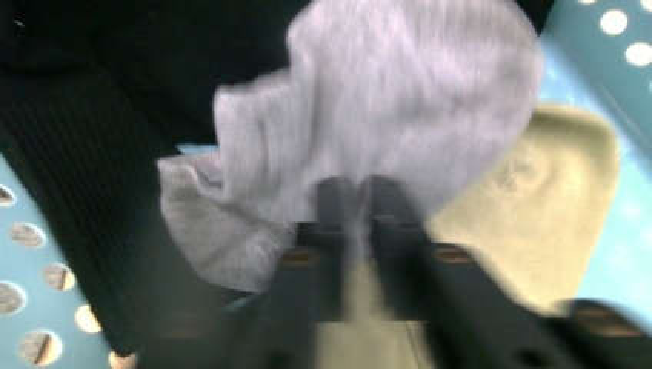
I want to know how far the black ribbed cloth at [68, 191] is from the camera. 9.0 cm.
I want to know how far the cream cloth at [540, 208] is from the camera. 13.6 cm.
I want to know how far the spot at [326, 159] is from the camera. 11.5 cm.
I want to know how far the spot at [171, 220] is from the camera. 10.3 cm.
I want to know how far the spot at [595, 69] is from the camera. 13.5 cm.
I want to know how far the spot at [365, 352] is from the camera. 11.3 cm.
